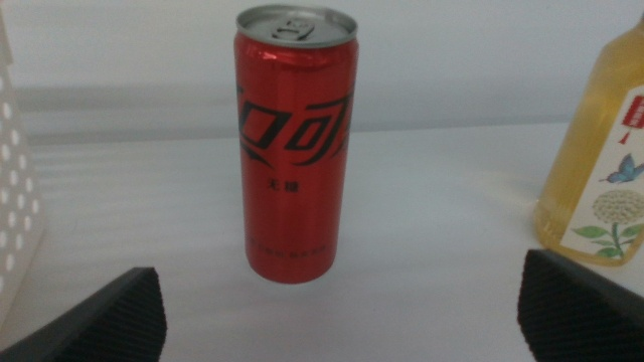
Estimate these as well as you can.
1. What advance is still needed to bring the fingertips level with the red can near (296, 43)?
The red can near (296, 43): 9.0 cm.
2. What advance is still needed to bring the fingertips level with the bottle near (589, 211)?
The bottle near (589, 211): 15.0 cm.
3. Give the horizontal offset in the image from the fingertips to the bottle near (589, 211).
15.8 cm right to line up with the bottle near (589, 211).
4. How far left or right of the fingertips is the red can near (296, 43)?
Should be 1.4 cm left.
